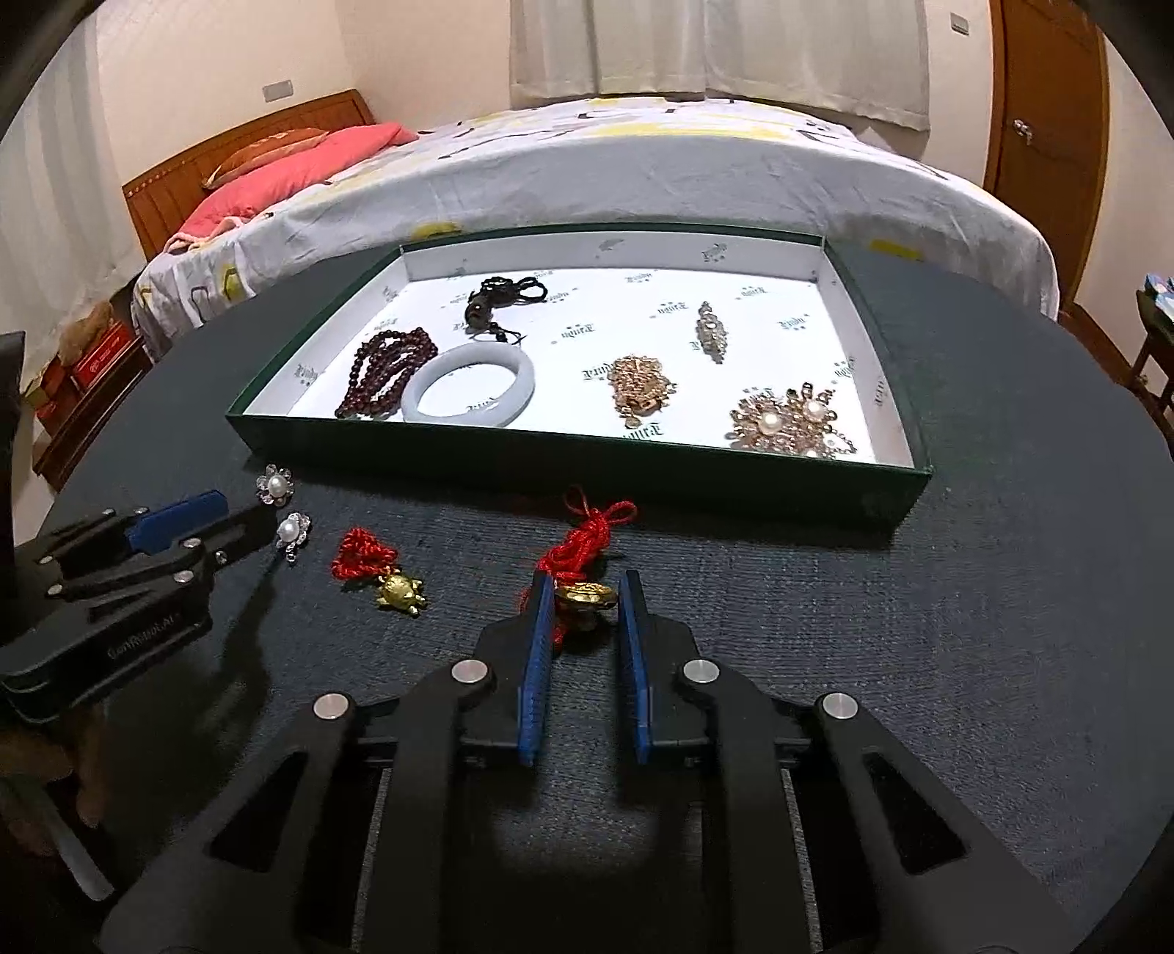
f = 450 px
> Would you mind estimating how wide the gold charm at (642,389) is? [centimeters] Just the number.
2.6
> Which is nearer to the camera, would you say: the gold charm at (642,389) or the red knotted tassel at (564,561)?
red knotted tassel
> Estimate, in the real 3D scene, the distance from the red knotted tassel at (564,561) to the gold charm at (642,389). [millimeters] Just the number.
96
